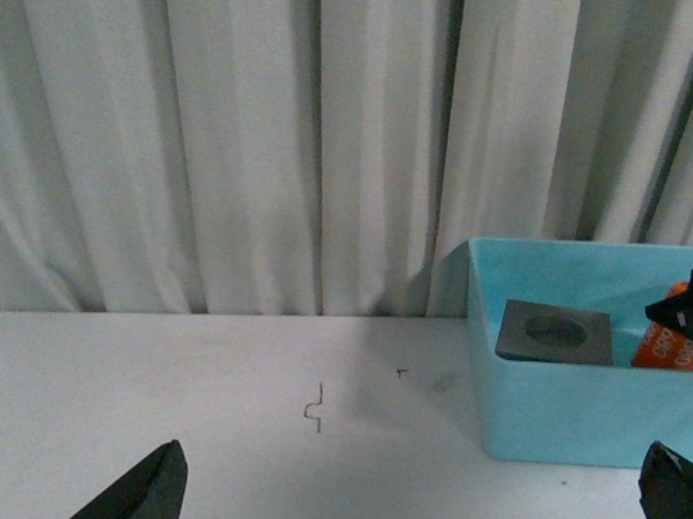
**Estimate the straight-line distance from the gripper tips to the cylinder at (668, 349). Round it. Reply in plain English.**
From the end effector fingertips to the cylinder at (668, 349) it is 17 inches.

**Determine the left-right offset of the recessed cube at (551, 331) from the fingertips. Round it. Reply in plain English.**
The left-right offset of the recessed cube at (551, 331) with respect to the end effector is 6 inches right.

**Please report the distance between the fingertips and the box at (576, 421). Round it. Reply in plain English.**
The box at (576, 421) is located 14 inches from the end effector's fingertips.

